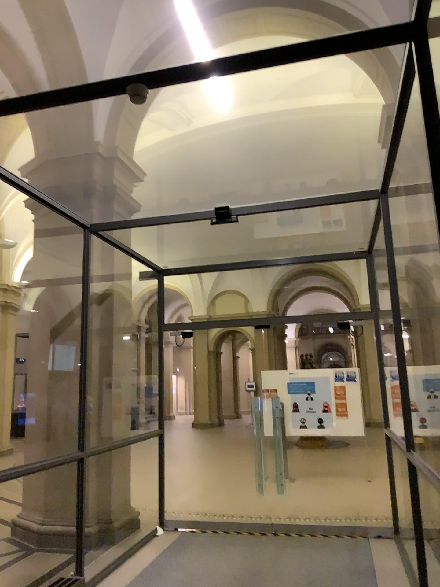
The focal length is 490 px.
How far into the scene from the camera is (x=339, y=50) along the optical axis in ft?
7.17

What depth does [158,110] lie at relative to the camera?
3.00 meters

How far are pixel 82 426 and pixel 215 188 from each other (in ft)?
7.88

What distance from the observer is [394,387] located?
378 cm

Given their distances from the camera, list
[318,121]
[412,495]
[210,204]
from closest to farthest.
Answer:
[318,121]
[412,495]
[210,204]

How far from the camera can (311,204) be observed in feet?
14.0

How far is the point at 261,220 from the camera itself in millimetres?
4762

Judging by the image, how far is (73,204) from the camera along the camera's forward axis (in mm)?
4238

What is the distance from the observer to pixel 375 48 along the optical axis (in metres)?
2.18

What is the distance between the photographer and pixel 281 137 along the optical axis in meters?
3.23

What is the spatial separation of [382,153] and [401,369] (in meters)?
1.63

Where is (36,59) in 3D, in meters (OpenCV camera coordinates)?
(-0.89, -1.11, 2.37)

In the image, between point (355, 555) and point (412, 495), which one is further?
point (355, 555)

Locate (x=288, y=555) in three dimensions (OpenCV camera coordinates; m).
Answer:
(0.67, 2.58, 4.70)

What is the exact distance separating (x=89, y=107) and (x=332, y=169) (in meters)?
1.86

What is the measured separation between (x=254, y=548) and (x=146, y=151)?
12.9ft

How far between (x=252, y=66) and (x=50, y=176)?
6.43 ft

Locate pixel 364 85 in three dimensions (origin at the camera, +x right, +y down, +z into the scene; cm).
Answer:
(81, -113, 273)

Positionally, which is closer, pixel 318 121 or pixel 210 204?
pixel 318 121

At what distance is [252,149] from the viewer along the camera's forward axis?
3.38 meters

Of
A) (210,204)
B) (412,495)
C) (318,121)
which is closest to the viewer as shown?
(318,121)

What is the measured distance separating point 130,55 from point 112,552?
451cm
